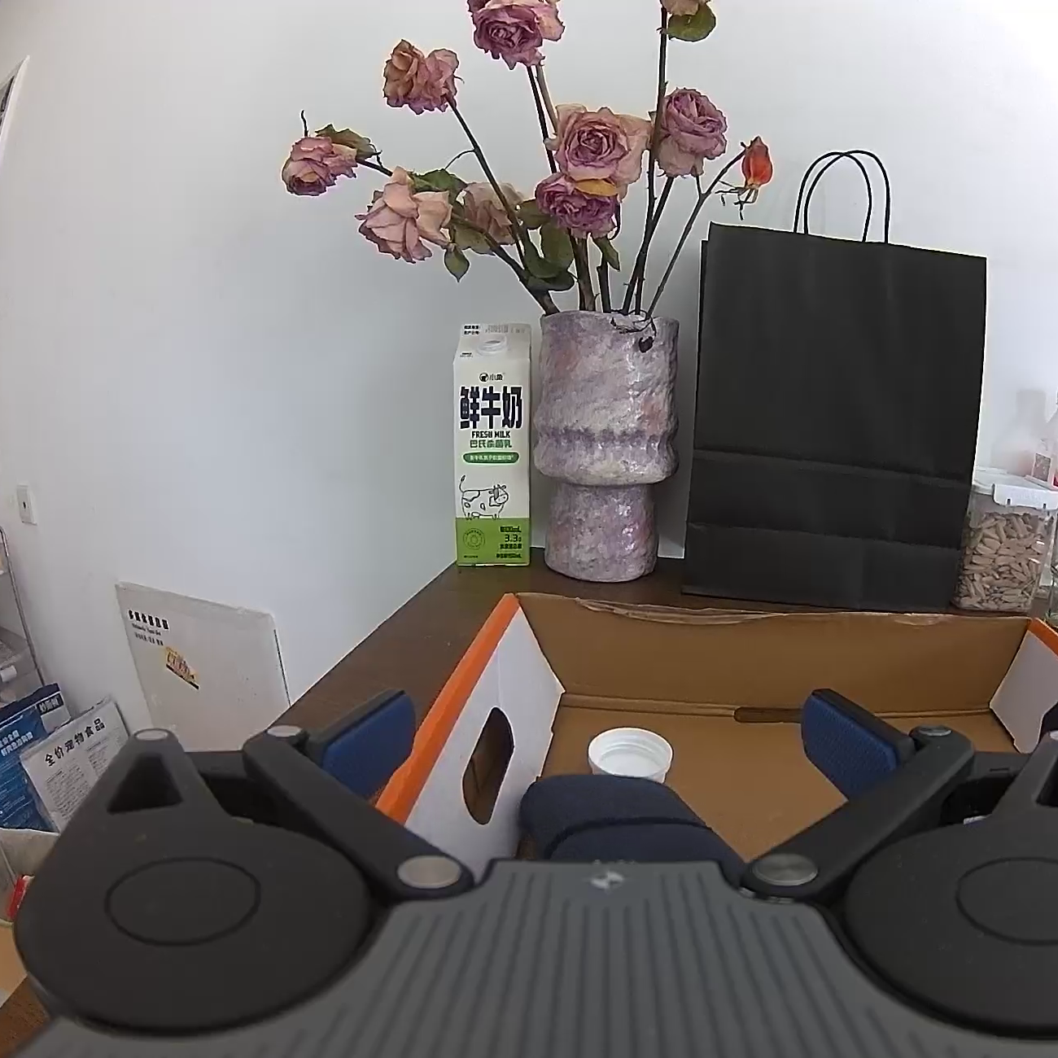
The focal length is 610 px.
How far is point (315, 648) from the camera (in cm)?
79.3
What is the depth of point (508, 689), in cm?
28.9
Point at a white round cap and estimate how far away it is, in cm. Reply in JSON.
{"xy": [629, 750], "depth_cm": 29.6}
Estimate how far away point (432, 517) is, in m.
0.700
